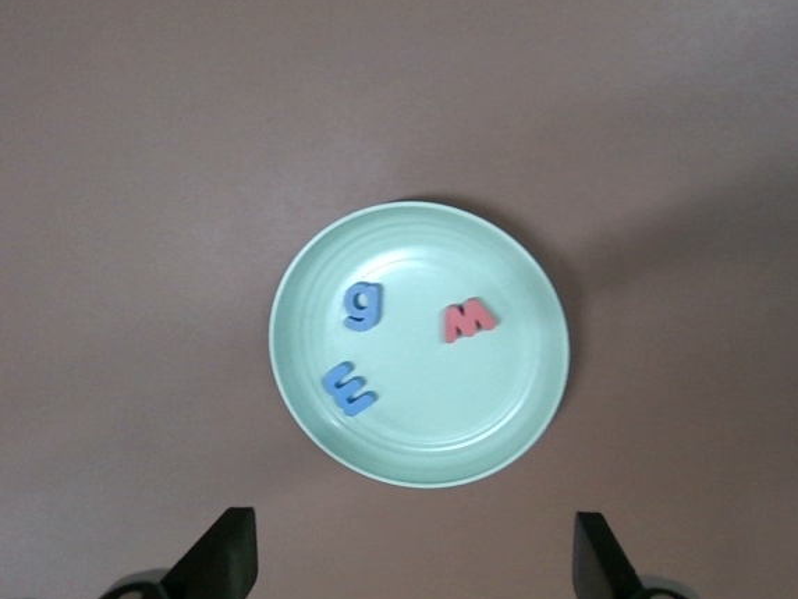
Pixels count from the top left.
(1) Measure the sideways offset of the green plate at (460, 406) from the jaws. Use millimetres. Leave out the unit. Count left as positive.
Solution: -17
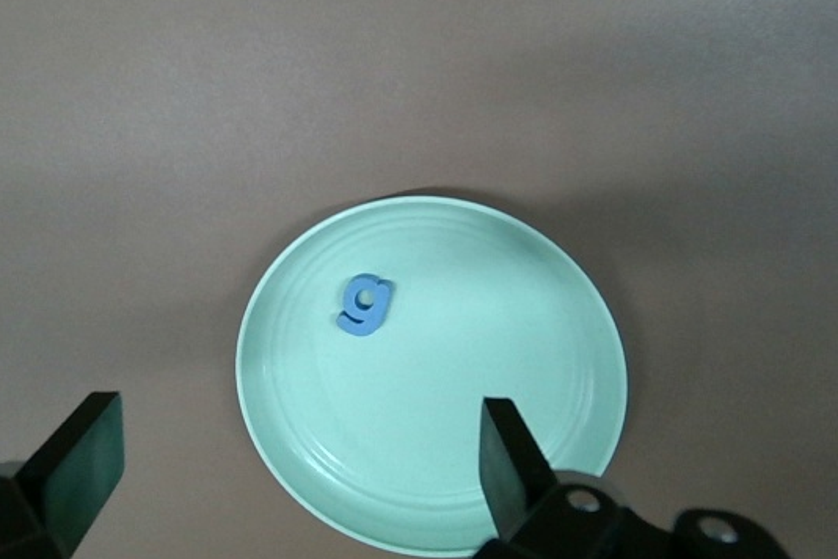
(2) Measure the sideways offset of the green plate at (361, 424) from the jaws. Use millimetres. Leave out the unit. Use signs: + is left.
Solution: -22
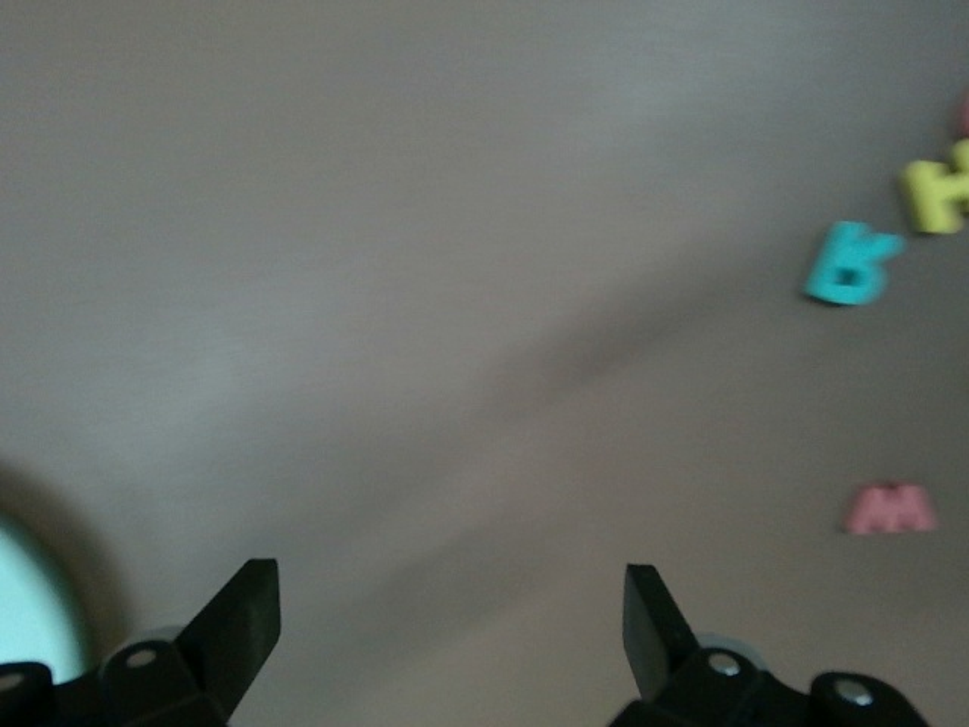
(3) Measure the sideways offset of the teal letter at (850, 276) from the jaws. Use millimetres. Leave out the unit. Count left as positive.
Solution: -174
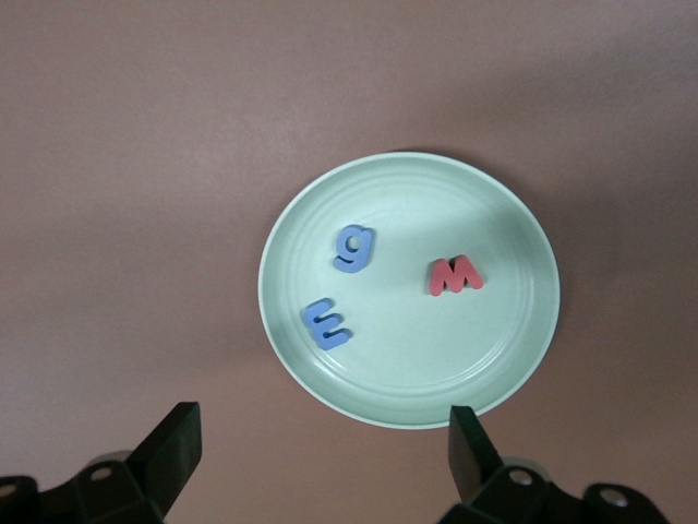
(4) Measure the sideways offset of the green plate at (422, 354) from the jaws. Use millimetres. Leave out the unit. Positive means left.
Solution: -63
